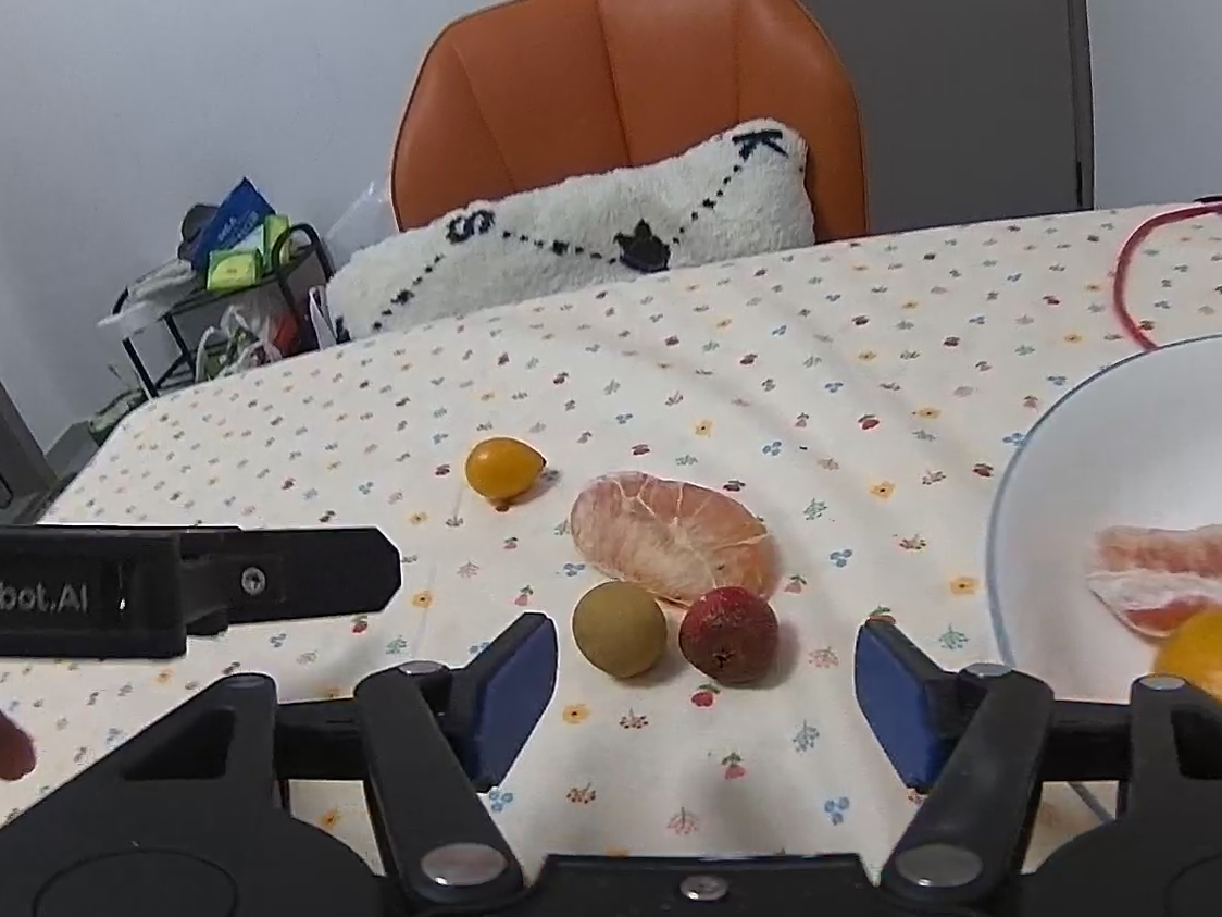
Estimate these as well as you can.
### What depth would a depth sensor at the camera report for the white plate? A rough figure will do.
It's 22 cm away.

